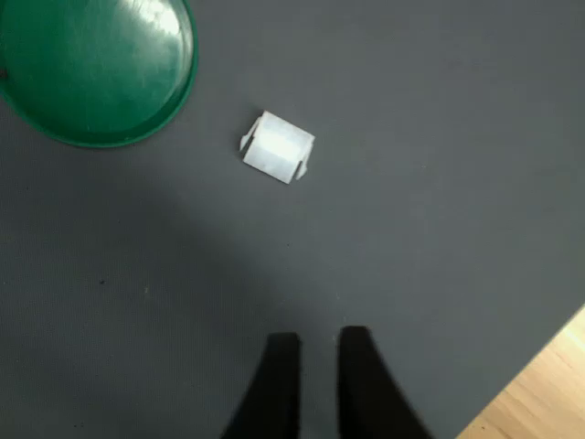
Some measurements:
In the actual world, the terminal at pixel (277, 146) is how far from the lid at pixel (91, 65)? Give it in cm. 8.6
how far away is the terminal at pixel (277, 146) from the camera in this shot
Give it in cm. 24.3
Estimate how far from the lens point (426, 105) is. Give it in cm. 25.7
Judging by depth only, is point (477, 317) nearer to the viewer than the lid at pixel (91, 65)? No
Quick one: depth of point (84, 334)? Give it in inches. 10.4
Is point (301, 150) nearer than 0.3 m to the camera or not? Yes
